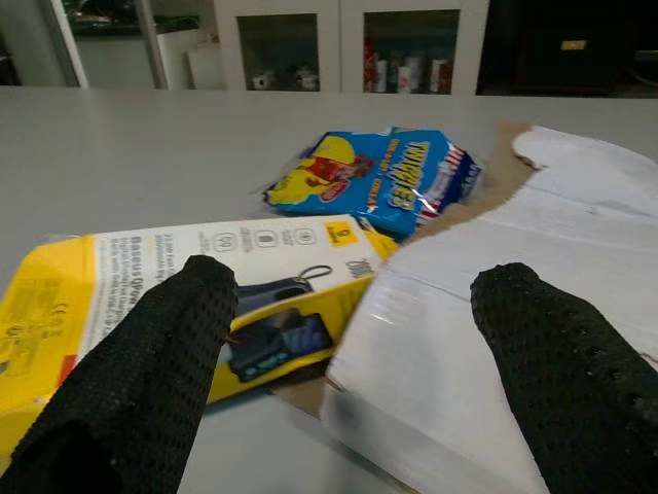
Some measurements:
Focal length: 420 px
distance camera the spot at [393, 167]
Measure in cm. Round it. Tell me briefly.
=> 29 centimeters, roughly.
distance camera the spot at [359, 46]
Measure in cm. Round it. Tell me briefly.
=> 111 centimeters, roughly.
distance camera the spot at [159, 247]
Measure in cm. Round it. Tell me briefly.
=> 22 centimeters, roughly.
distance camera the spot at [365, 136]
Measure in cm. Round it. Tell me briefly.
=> 33 centimeters, roughly.
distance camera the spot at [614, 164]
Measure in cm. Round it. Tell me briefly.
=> 23 centimeters, roughly.
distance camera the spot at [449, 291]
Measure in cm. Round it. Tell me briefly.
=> 16 centimeters, roughly.
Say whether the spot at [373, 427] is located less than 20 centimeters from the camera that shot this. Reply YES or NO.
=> YES
